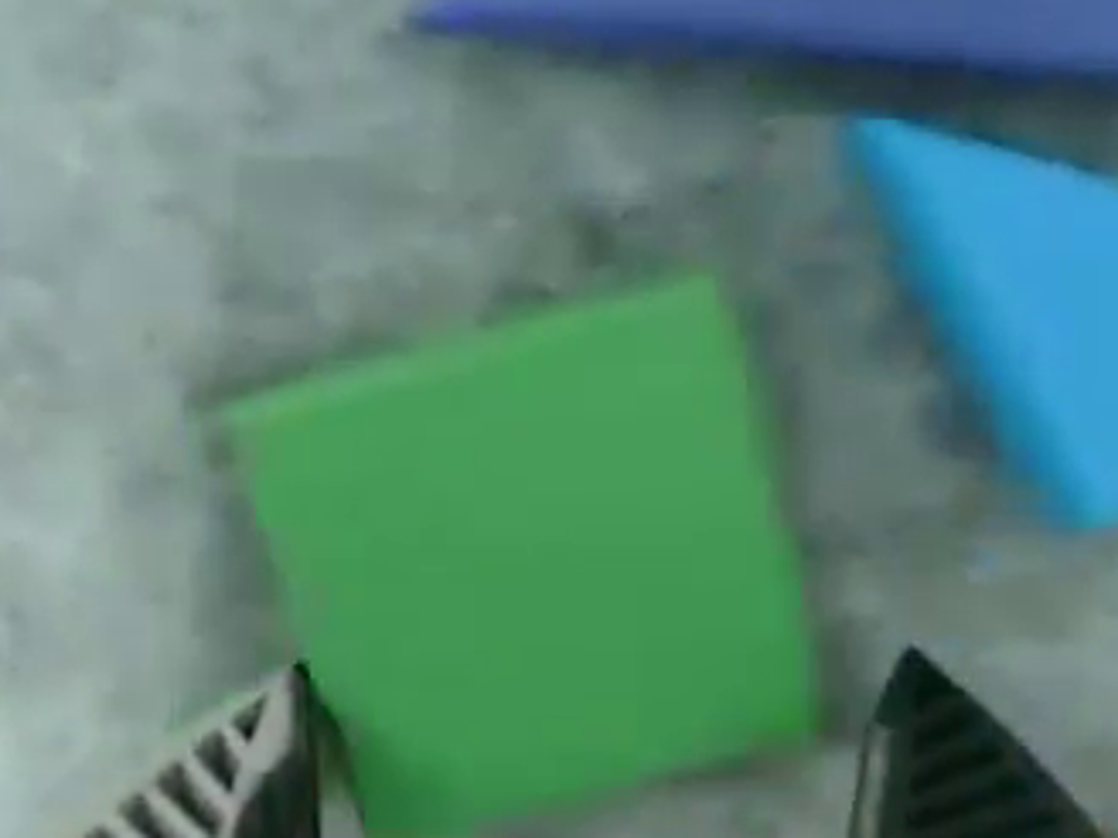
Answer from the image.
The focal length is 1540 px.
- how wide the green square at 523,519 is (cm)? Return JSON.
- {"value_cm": 3.6}
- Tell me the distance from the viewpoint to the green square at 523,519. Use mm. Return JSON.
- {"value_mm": 110}
